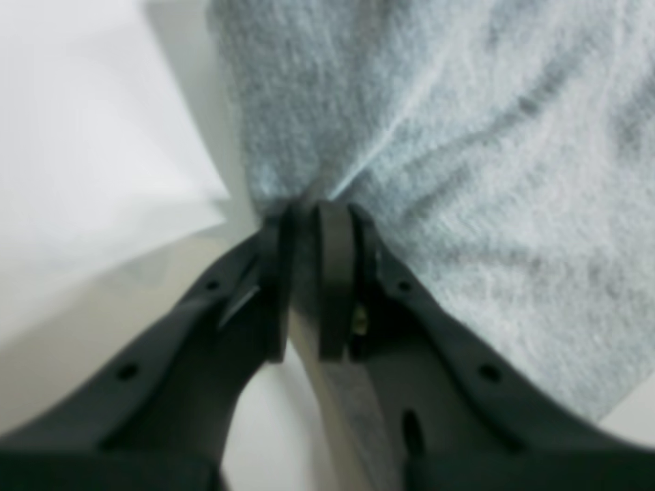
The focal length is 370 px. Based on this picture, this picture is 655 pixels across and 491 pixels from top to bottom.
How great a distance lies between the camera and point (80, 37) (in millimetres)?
99

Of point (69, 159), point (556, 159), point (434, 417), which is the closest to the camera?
point (434, 417)

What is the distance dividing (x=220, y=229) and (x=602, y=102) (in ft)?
0.579

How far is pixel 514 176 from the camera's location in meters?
0.146

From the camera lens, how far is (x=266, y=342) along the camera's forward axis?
9.8 centimetres

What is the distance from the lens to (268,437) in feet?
0.391

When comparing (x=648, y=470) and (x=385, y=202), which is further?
(x=385, y=202)

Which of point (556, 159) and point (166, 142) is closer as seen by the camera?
point (166, 142)

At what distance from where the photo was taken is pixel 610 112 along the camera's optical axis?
0.570ft

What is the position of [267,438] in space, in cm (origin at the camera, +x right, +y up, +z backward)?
(-2.0, -6.3, -11.9)

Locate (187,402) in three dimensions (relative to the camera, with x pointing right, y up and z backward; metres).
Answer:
(-0.026, -0.029, -0.067)

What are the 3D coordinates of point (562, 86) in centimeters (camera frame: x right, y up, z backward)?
(9.8, 6.7, -15.8)

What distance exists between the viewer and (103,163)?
0.103 metres

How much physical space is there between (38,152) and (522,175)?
164 millimetres

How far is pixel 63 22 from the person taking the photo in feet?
0.321

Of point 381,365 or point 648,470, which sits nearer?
point 648,470

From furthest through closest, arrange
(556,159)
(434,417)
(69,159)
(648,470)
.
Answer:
(556,159), (69,159), (434,417), (648,470)

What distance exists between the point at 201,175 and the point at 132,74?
0.034 metres

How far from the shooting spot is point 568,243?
0.158m

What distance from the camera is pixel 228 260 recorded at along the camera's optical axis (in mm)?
92

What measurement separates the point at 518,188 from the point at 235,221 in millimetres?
109

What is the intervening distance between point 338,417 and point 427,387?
6.7 cm

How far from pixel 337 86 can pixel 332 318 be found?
0.236 ft
